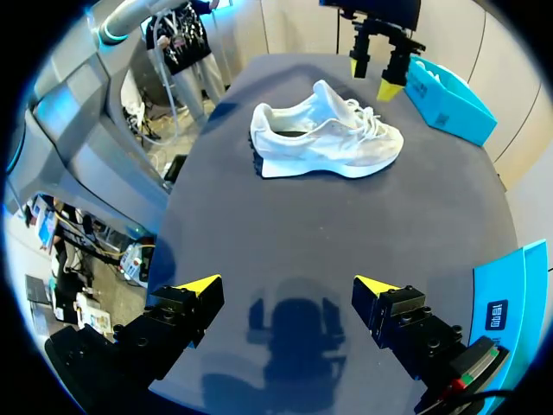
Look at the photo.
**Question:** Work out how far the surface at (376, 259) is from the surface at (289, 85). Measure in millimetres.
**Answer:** Best guess: 547 millimetres.

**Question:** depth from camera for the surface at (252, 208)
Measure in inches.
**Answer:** 11.9 inches, roughly.

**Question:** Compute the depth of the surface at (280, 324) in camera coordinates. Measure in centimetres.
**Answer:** Maybe 22.3 centimetres.

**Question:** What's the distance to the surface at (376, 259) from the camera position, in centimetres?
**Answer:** It's roughly 25.0 centimetres from the lens.

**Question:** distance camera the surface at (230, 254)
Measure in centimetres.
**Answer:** It's 27.2 centimetres away.

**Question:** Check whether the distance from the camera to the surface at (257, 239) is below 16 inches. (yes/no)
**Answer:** yes

